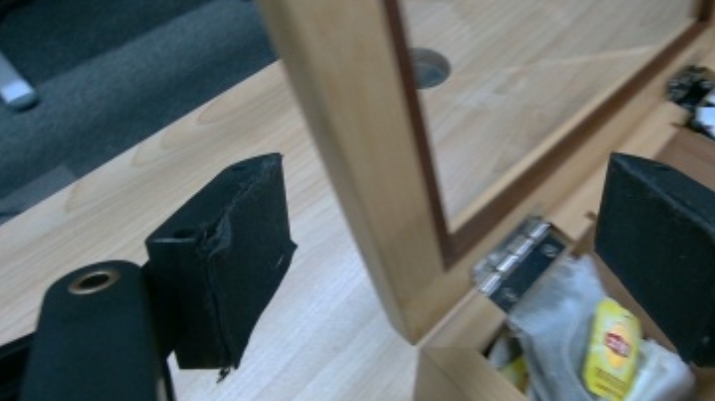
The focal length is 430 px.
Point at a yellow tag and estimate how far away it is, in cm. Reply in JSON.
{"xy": [616, 328], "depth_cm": 15.3}
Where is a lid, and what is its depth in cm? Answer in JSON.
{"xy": [549, 32], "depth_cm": 36.3}
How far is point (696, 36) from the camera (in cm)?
20.7
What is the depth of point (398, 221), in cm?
10.6
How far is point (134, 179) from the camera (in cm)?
25.9
